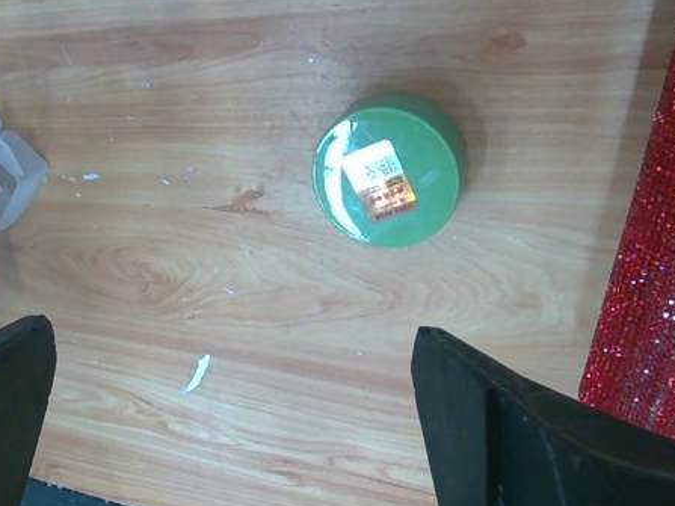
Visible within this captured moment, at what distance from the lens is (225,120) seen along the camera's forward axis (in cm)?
24.3

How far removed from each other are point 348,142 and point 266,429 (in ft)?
0.526

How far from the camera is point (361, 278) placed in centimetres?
25.6

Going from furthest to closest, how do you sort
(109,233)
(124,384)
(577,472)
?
(124,384) > (109,233) > (577,472)

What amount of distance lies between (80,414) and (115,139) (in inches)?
6.86

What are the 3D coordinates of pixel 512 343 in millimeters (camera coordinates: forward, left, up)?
(249, -64, -34)

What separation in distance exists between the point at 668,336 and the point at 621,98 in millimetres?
70

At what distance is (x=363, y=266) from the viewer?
0.253m

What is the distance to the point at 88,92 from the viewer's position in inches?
10.05

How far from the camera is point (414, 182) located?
212 millimetres

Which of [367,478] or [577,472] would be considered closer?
[577,472]

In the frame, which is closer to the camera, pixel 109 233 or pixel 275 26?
pixel 275 26

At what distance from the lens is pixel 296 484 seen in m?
0.320

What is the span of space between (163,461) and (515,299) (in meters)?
0.214

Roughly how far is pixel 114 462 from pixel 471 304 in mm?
236

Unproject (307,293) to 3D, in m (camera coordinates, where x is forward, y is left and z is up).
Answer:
(0.267, 0.013, -0.017)

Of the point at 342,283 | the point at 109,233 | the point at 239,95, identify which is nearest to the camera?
the point at 239,95

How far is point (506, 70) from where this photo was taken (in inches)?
8.14

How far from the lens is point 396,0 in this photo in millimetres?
206

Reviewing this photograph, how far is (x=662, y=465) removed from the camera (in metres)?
0.072

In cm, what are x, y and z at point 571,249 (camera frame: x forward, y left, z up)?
(22.7, -7.7, 0.1)

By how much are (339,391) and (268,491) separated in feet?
0.275

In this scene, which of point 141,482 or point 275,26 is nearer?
point 275,26
